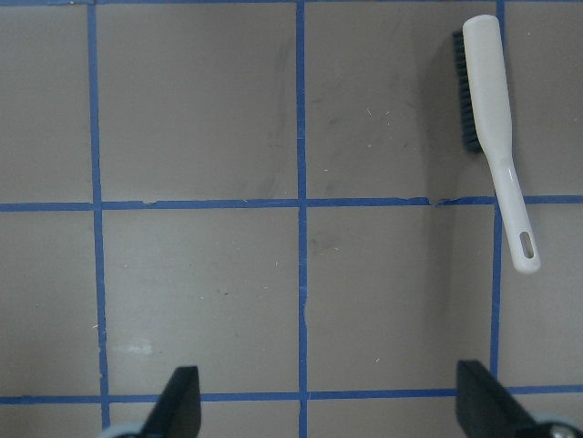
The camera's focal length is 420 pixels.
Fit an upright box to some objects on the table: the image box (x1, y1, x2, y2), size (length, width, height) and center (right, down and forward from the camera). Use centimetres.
- white brush: [454, 16, 540, 274]; [26.5, 3.8, 9.0]; [22.2, -8.2, 46.0] cm

